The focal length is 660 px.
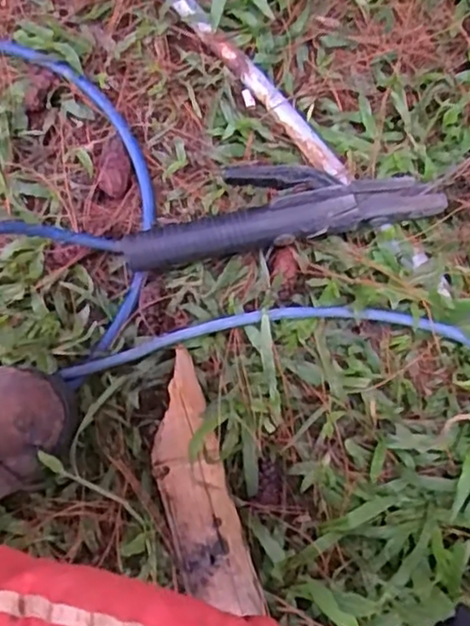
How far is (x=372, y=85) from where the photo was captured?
2.009ft

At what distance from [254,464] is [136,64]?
0.40 meters

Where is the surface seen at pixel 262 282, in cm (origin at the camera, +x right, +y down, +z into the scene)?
(2.4, -2.8, 58.5)

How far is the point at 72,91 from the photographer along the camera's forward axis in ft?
2.06

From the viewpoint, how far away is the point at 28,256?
595 millimetres

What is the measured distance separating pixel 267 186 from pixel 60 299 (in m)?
0.21

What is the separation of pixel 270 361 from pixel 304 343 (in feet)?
0.12

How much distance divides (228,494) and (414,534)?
153mm

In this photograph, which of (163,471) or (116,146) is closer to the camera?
(163,471)

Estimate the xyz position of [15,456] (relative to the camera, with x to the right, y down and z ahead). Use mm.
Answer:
(-170, 112, 521)

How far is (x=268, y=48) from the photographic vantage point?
24.49 inches

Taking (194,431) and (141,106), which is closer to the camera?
(194,431)

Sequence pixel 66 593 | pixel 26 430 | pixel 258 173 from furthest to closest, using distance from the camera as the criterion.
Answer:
pixel 258 173 → pixel 26 430 → pixel 66 593

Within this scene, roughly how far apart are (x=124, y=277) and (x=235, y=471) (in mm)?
202

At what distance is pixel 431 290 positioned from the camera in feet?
1.78

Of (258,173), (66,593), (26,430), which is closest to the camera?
(66,593)

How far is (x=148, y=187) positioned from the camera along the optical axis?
0.62 meters

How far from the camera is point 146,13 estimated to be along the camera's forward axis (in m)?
0.64

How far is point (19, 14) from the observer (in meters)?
0.65

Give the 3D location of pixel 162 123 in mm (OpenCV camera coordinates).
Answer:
(-69, -182, 623)

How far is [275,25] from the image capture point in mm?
629

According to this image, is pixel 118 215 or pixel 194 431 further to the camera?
pixel 118 215

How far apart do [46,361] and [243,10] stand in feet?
1.25
